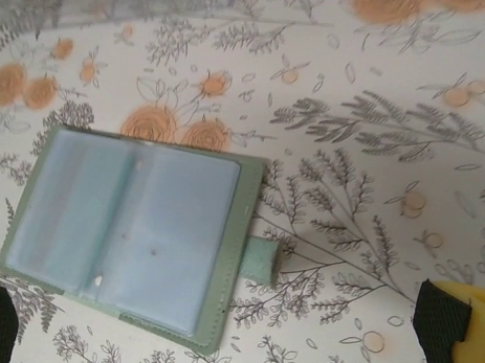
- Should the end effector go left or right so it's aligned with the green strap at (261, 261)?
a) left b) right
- b)
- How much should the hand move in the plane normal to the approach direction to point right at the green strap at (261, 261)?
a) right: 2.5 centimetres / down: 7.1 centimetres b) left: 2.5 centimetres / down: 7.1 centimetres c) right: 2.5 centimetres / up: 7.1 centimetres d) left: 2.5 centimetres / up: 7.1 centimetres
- a)
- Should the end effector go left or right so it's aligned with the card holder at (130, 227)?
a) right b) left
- b)
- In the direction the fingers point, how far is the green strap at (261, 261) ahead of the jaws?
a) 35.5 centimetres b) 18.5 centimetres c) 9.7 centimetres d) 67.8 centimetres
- c)
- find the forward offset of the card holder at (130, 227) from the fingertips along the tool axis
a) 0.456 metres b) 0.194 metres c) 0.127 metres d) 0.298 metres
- c)
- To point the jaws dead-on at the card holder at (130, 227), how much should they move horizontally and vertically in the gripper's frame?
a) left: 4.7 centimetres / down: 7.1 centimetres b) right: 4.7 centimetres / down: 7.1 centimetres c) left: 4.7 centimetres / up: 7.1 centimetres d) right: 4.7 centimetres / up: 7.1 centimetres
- a)
